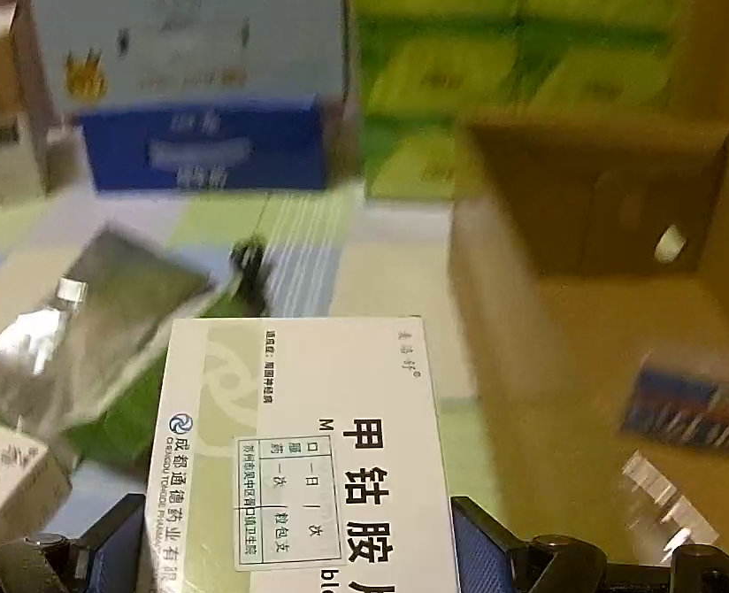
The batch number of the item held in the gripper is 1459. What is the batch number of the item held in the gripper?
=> 1459
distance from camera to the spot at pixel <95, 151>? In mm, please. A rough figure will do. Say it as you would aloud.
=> five hundred eighty-five millimetres
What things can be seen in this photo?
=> A white medicine box between gripper fingers, an open brown container, a shiny green and silver packet, and several other boxes.
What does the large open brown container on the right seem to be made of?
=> Cardboard
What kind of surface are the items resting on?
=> A multicoloured checked cloth
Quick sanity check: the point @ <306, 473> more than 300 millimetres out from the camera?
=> no
